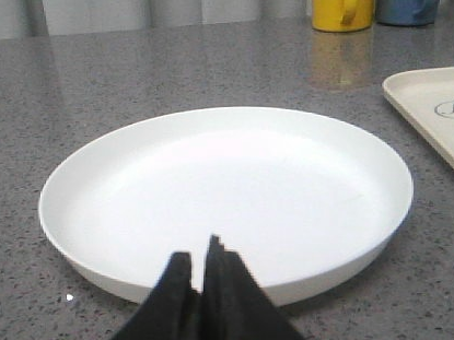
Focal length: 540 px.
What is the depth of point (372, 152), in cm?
29.8
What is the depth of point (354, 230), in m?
0.26
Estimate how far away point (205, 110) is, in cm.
35.8
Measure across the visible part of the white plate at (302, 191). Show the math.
Actual span ≈ 17.2 cm
Edge pixels: (39, 200), (407, 209)
Span in the image = √((407 - 39)² + (209 - 200)²) = 368 px
